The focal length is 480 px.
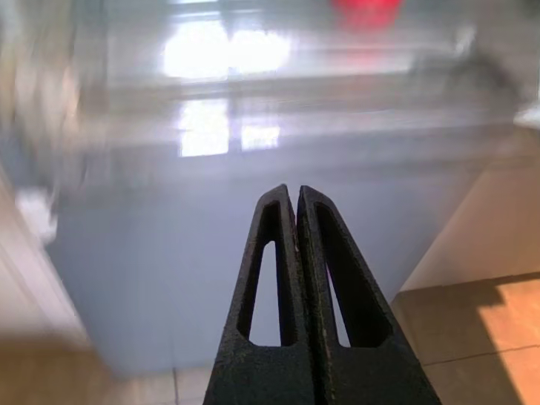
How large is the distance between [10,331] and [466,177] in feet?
3.003

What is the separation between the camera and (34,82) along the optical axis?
0.343m

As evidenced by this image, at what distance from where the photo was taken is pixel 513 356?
120.2cm

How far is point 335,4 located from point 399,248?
1.496 feet

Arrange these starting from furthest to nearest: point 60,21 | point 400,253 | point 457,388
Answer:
point 457,388, point 400,253, point 60,21

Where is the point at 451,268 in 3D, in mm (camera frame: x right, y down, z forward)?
(409, 150, 1102)

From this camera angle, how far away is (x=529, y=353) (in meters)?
1.211

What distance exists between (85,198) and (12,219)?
0.207 meters

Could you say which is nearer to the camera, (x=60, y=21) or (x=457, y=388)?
(x=60, y=21)

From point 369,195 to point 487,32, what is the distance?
0.838ft

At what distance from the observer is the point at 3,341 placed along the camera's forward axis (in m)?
1.008

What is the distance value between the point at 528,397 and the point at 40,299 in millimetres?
1114

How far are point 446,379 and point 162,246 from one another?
2.738 ft

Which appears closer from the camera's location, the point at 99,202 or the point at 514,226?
the point at 99,202

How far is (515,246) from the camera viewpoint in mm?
1078

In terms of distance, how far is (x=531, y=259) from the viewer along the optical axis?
115.3 cm

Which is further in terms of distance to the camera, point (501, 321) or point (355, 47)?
point (501, 321)

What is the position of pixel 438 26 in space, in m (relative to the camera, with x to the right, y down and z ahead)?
(0.159, -0.167, 0.467)

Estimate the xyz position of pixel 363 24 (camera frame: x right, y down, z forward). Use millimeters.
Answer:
(87, -169, 463)

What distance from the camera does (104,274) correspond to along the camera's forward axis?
692mm

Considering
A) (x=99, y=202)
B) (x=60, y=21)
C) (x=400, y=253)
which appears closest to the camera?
(x=60, y=21)

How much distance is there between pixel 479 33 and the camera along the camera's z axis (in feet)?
1.585

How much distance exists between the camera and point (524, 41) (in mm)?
489
